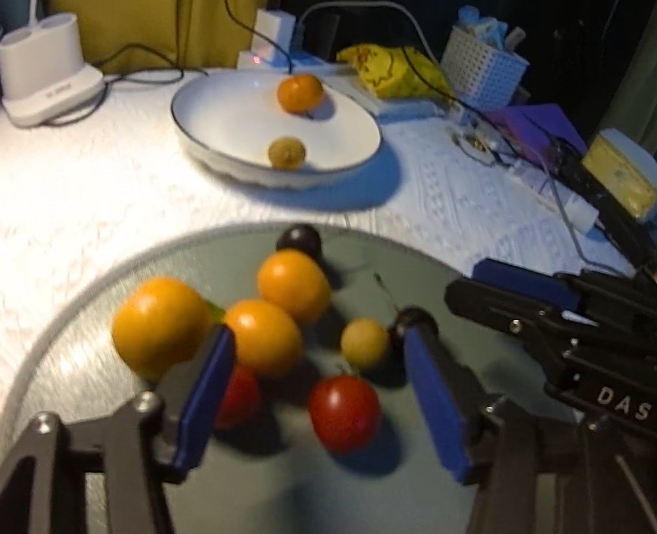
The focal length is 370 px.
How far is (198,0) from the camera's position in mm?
297

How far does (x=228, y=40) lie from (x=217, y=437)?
0.407 m

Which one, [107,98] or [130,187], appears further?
[107,98]

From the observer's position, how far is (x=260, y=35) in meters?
0.332

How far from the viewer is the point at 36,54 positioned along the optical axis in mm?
208

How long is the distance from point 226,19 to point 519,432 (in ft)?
1.447

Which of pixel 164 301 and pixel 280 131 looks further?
pixel 280 131

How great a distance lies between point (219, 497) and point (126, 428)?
7.9 centimetres

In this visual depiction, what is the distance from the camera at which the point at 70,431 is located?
0.065 m

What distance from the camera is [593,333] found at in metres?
0.105

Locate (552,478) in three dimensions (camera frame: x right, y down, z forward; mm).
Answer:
(130, 126, 156)

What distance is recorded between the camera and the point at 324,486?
5.29 inches

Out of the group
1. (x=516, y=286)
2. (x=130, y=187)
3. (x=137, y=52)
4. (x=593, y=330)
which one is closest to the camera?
(x=593, y=330)

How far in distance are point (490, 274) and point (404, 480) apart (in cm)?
11.3

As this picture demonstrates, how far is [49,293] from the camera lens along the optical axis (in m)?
0.150

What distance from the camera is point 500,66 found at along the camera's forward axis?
0.414 meters

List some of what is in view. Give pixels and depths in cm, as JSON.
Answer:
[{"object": "white bowl", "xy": [226, 114], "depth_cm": 29.4}, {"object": "small yellow-brown fruit", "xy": [287, 153], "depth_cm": 24.3}, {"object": "small yellow fruit", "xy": [364, 343], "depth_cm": 16.5}, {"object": "dark round tray", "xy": [379, 512], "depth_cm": 13.1}]

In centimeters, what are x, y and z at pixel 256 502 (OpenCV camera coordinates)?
(-2.8, 9.5, 12.2)
